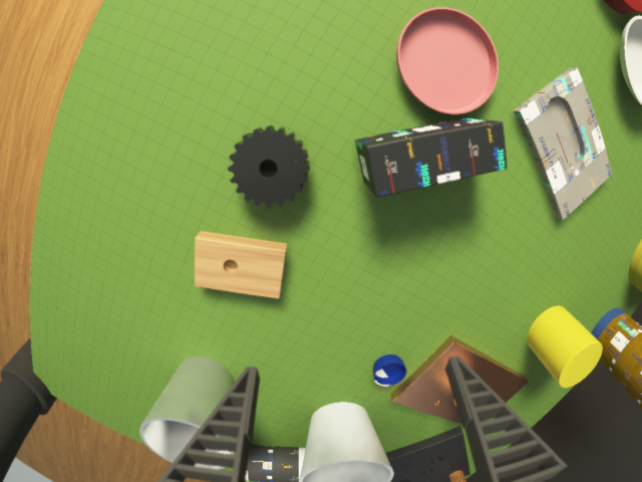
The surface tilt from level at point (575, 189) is 0°.
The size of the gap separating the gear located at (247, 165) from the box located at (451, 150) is 1.3 inches.
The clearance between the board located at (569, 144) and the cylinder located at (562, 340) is 4.1 inches.
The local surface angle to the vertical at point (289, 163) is 90°.
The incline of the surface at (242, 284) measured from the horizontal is 0°.
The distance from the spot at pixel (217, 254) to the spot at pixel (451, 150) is 6.7 inches.
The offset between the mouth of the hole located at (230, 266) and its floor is 0.3 inches.
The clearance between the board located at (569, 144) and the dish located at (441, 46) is 1.1 inches.
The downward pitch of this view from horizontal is 67°.
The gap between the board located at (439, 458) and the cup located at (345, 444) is 2.7 inches.
